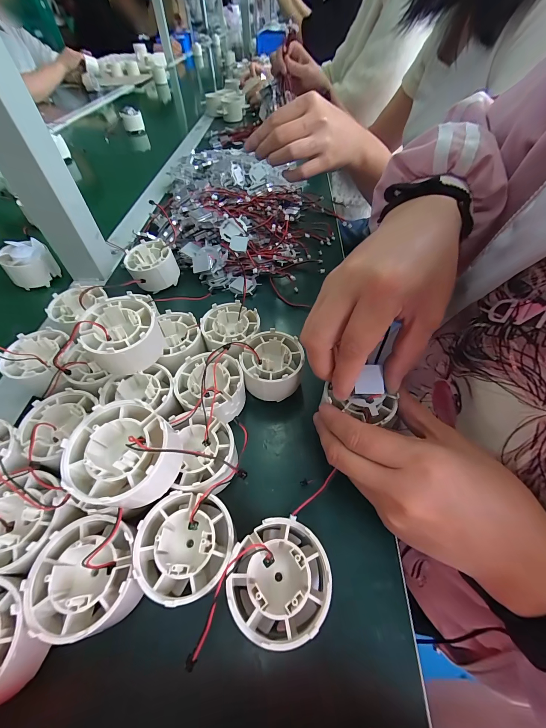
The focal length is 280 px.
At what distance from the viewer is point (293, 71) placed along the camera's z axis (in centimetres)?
51.6

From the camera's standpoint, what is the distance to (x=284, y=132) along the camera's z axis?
28.3 cm

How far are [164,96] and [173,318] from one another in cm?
176.4

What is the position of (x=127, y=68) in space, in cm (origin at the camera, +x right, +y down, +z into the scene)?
(-76.9, -155.9, 149.2)

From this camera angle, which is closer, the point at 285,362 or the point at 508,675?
the point at 285,362

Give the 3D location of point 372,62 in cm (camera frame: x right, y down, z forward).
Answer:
(21.7, -65.4, 61.4)

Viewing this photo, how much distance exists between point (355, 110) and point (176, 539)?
893 mm

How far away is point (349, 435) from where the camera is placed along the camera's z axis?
0.163 m

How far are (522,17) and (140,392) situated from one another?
0.595 m

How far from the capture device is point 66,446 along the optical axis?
0.467ft

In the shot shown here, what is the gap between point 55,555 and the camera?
0.152m

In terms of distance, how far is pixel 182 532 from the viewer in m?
0.164

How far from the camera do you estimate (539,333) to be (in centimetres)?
16.4

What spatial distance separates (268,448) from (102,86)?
1918mm

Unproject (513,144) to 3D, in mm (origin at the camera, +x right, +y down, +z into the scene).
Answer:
(178, -163, 210)

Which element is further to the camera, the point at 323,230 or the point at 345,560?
the point at 323,230

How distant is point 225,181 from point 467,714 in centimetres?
93.9

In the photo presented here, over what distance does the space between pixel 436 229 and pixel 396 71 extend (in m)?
0.729

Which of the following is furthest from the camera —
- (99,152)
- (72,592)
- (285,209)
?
(99,152)

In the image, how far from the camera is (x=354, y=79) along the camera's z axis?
2.096 ft

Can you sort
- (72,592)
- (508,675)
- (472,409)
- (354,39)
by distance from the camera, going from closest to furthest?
(72,592) → (472,409) → (508,675) → (354,39)

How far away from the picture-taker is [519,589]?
0.142 m

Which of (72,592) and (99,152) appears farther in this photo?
(99,152)
